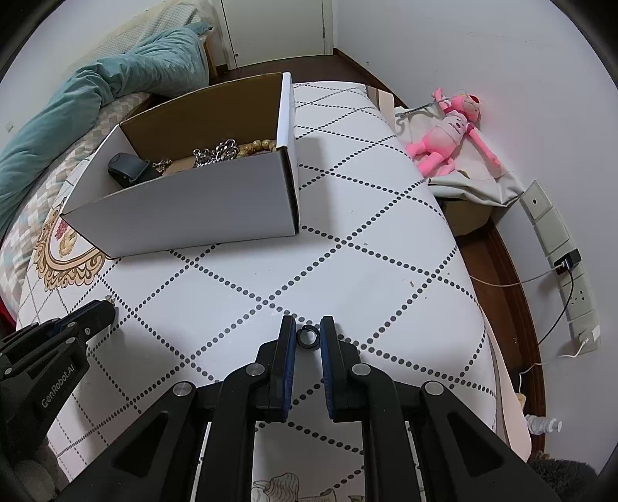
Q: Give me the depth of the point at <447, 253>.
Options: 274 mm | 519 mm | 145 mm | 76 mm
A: 145 mm
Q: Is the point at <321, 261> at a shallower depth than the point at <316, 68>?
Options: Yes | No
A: Yes
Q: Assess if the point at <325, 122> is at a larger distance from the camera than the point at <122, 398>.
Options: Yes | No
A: Yes
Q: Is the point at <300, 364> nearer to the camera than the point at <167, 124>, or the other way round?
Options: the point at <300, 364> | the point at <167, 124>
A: the point at <300, 364>
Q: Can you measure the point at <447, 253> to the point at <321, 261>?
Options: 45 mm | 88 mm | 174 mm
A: 88 mm
